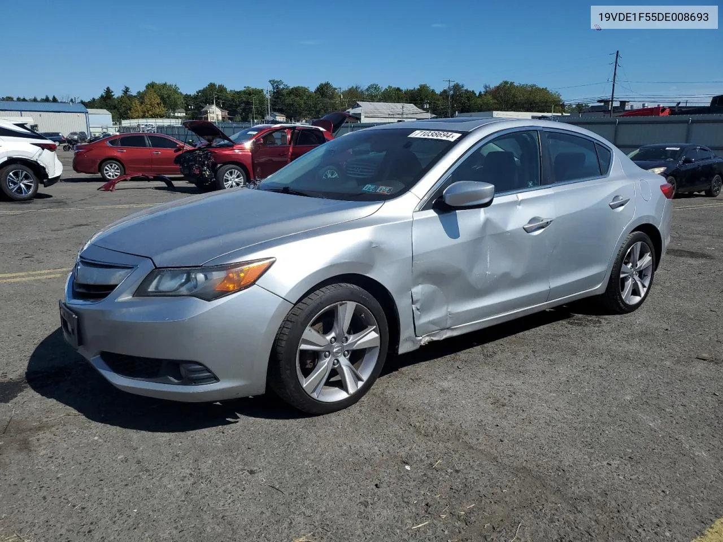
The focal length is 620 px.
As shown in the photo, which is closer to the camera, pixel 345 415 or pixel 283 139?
pixel 345 415

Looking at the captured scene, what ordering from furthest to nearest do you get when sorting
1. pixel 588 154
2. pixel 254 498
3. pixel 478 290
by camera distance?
1. pixel 588 154
2. pixel 478 290
3. pixel 254 498

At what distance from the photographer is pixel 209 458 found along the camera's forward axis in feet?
9.68

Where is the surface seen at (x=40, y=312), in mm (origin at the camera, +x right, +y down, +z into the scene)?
(-2626, 339, 5094)

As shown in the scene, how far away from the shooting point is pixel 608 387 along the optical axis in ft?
12.5

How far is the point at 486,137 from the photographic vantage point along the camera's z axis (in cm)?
413

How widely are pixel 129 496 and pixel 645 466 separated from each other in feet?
7.65

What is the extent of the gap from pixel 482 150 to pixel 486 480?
217cm

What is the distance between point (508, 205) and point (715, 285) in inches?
138

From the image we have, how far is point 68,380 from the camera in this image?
380 centimetres

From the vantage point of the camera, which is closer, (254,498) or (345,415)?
(254,498)

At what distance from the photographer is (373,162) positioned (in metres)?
4.16

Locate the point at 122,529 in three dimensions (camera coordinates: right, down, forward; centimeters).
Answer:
(-93, 101, 242)

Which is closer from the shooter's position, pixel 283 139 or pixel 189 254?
pixel 189 254

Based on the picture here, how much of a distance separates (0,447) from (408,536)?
203cm

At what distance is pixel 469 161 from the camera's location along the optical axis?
3984 mm

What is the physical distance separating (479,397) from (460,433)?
471 mm

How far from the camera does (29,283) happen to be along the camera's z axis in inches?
237

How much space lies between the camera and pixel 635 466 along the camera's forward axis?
9.55 ft

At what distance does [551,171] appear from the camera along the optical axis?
14.8ft

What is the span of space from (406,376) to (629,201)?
2.44m

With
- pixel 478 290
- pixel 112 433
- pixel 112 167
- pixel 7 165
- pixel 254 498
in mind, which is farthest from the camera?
pixel 112 167

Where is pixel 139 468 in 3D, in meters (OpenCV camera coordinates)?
(-1.01, 0.90, 2.84)
